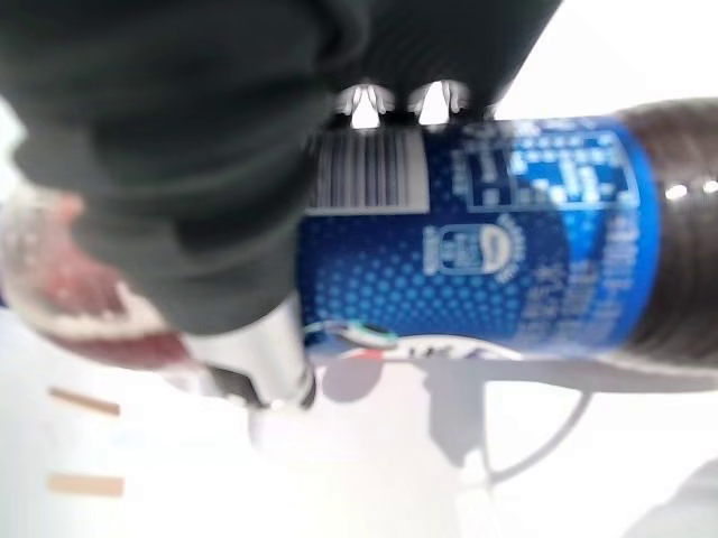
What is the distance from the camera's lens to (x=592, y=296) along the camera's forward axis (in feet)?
0.270

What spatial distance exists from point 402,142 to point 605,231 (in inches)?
2.02

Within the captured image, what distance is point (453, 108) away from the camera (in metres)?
0.095

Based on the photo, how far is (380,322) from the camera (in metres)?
0.086

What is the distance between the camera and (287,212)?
0.060 m

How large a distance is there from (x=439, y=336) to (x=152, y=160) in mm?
72

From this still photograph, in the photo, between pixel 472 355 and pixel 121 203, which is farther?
pixel 472 355

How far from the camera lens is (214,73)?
0.045 meters

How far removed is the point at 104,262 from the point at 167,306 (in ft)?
0.043

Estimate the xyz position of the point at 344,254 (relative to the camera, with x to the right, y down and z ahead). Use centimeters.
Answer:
(0.1, -0.7, 8.3)

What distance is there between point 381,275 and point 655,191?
0.062 metres

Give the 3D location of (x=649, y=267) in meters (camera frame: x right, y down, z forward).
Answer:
(0.067, -0.004, 0.077)

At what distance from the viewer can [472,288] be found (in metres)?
0.083

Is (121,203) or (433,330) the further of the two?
(433,330)

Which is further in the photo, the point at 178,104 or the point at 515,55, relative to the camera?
the point at 515,55

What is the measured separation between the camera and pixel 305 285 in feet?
0.283

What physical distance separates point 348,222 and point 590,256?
5.5cm

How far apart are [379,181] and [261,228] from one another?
0.135ft

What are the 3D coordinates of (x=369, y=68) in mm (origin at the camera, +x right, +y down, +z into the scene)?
(6, -48, 78)

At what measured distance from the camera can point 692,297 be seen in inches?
3.09

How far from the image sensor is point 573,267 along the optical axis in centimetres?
8.0
